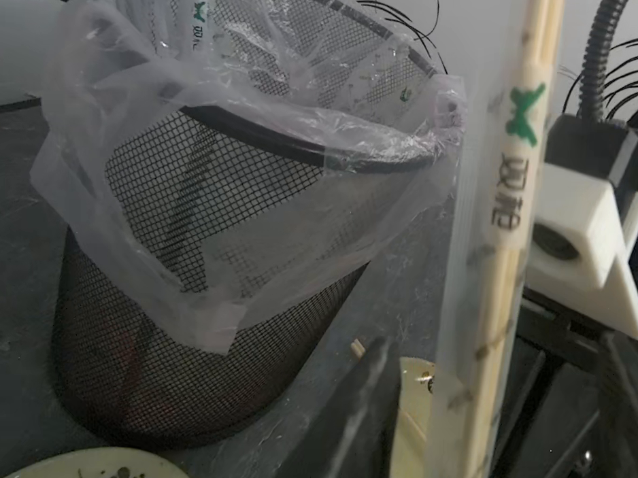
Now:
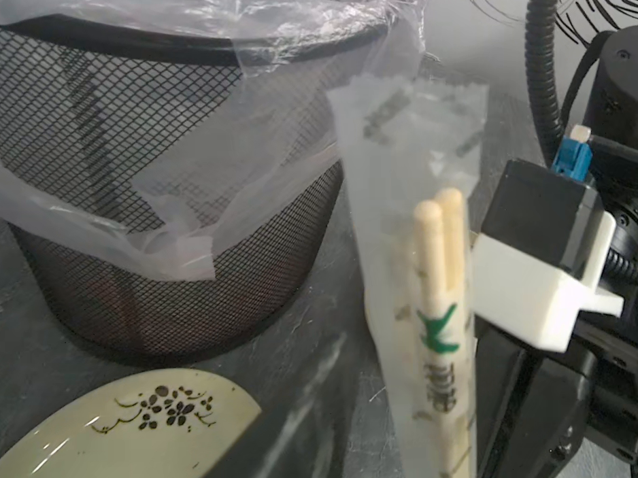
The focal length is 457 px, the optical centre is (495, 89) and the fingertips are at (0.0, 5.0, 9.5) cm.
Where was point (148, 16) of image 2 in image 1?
[273, 117]
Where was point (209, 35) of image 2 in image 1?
[308, 140]
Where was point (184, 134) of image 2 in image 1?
[257, 213]
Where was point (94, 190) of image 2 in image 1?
[165, 244]
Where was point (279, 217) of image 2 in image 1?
[295, 309]
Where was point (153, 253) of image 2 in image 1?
[196, 310]
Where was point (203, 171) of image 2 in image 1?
[257, 248]
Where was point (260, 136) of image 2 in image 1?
[312, 228]
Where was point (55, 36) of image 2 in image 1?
[203, 118]
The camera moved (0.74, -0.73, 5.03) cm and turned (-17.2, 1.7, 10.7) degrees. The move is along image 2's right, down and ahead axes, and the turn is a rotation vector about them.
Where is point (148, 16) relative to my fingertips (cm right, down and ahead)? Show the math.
Match in image 1: (273, 117)
Lens distortion: small
With the camera's turn undone = (273, 117) rotated by (17.2, -1.7, -10.7) degrees = (249, 22)
Disparity in x = 249 - 148 = 101 px
Pixels from centre = 249 - 495 = -246 px
Depth = (focal length * move right - pixels from centre * move ahead) / disparity = (457 * 0.74 - (-246) * 5.03) / 101 = (338.18 - (-1237.38)) / 101 = 1575.56 / 101 = 15.6 cm
Right of the camera = (x - centre x) * depth / focal length = (148 - 495) * 15.6 / 457 = -11.8 cm
Down from the camera = (y - centre y) * depth / focal length = (16 - 89) * 15.6 / 457 = -2.5 cm
From the fingertips = (right, down, depth) - fingertips = (-11.8, -2.5, 15.6) - (0.0, 5.0, 9.5) = (-11.8, -7.5, 6.1) cm
Would the fingertips close on that exact spot? no
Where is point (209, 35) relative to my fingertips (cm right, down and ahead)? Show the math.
Match in image 1: (308, 140)
Lens distortion: small
With the camera's turn undone = (308, 140) rotated by (17.2, -1.7, -10.7) degrees = (292, 38)
Disparity in x = 292 - 209 = 83 px
Pixels from centre = 292 - 495 = -203 px
Depth = (focal length * move right - pixels from centre * move ahead) / disparity = (457 * 0.74 - (-203) * 5.03) / 83 = (338.18 - (-1021.09)) / 83 = 1359.27 / 83 = 16.4 cm
Right of the camera = (x - centre x) * depth / focal length = (209 - 495) * 16.4 / 457 = -10.3 cm
Down from the camera = (y - centre y) * depth / focal length = (35 - 89) * 16.4 / 457 = -1.9 cm
From the fingertips = (right, down, depth) - fingertips = (-10.3, -1.9, 16.4) - (0.0, 5.0, 9.5) = (-10.3, -6.9, 6.9) cm
Would the fingertips close on that exact spot? no
